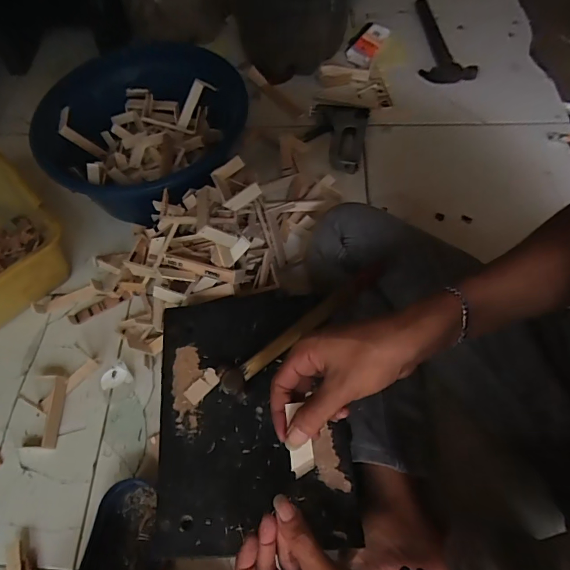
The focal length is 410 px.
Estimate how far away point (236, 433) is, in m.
0.452
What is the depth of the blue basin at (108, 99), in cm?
72.6
